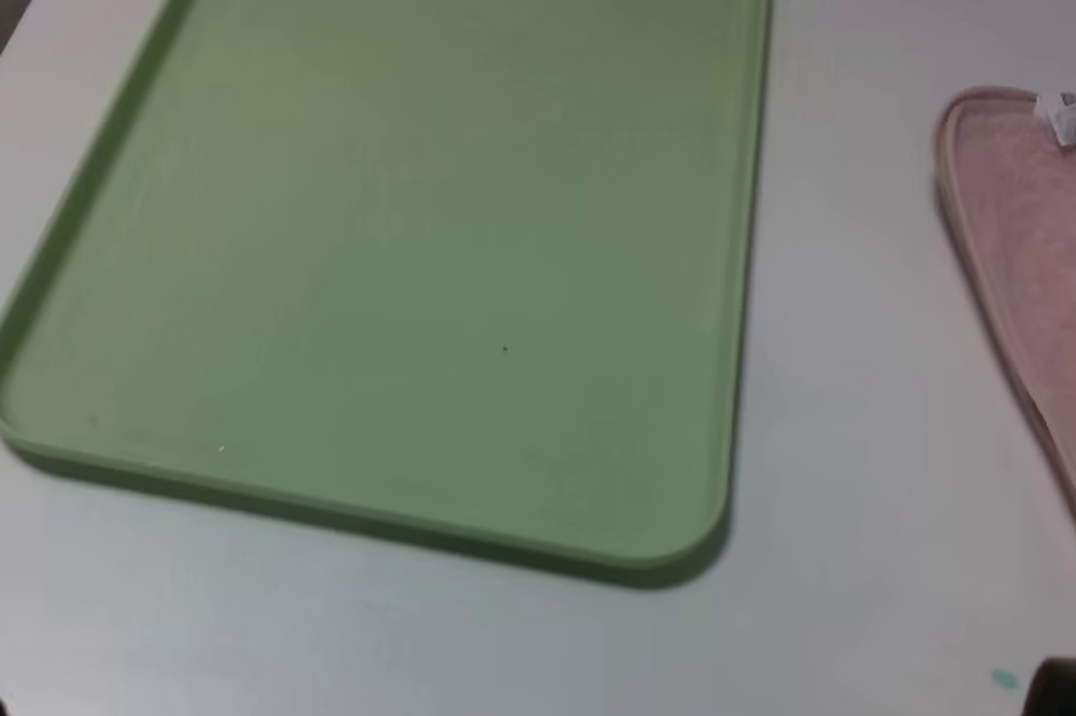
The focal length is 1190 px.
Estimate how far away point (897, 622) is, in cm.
38.0
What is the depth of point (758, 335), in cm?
44.3
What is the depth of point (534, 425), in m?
0.410
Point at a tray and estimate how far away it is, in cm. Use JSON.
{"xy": [388, 262], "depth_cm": 44.8}
